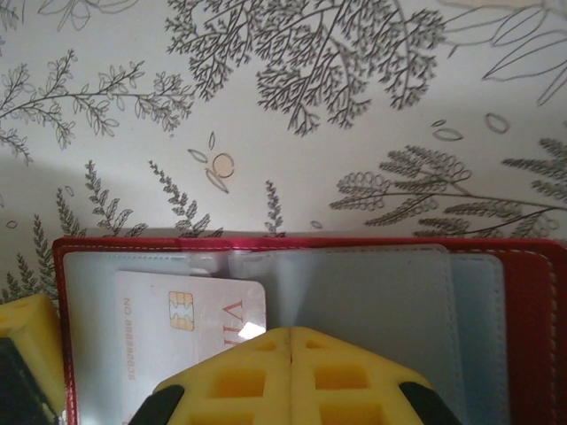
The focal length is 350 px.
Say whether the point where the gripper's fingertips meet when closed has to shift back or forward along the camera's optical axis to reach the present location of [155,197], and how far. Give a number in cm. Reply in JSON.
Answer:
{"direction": "forward", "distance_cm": 2.2}

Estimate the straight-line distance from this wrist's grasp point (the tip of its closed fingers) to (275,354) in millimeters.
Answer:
20

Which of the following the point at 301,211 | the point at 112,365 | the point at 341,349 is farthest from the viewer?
the point at 112,365

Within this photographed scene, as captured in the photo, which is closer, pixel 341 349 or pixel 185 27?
pixel 341 349

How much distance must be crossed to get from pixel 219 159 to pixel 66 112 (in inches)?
2.71

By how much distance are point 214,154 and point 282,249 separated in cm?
3.5

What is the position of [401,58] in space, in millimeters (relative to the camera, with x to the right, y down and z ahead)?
(28, -37, 84)

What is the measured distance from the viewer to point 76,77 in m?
0.124

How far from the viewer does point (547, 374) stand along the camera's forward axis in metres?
0.077

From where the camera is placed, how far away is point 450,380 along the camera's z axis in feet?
0.274

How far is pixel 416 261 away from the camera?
0.084m

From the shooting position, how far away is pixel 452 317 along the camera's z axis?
82 millimetres

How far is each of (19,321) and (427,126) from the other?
126 mm

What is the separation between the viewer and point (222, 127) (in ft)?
0.340

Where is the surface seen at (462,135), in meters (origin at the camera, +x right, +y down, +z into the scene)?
(0.041, -0.018, 0.081)

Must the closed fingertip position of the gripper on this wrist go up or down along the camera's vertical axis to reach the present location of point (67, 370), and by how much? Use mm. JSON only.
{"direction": "down", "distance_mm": 24}

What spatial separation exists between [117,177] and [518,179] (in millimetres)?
120

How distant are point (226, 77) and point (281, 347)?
76mm

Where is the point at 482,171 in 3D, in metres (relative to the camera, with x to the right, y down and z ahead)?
(0.046, -0.009, 0.080)

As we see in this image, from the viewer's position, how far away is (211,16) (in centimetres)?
10.2

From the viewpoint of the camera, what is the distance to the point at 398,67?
0.277 ft

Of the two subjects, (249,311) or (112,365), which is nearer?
(249,311)

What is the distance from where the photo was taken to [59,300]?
129 mm

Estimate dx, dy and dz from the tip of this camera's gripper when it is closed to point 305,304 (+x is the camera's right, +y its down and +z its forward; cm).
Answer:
(0.4, -1.0, 0.2)

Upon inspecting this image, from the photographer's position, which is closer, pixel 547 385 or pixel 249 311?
pixel 547 385

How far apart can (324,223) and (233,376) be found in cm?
4.4

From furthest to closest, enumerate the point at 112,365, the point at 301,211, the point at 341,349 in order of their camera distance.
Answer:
the point at 112,365, the point at 301,211, the point at 341,349
